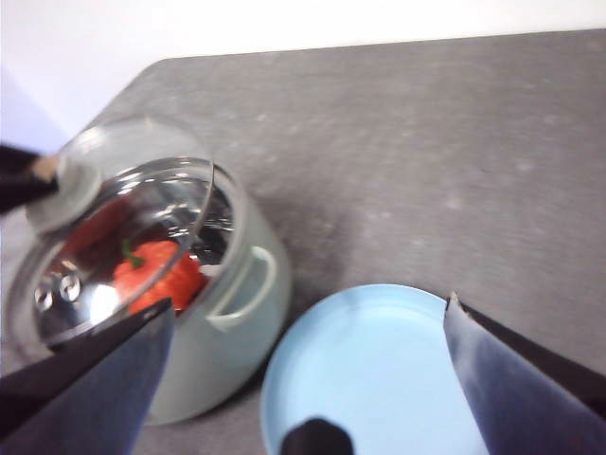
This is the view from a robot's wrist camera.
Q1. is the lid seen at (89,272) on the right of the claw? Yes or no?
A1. no

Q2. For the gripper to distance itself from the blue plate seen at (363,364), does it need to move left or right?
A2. left

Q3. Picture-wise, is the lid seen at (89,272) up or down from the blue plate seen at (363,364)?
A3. up

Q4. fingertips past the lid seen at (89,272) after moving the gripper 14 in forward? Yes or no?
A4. yes

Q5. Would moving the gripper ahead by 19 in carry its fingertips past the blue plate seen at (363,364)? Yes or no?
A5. yes

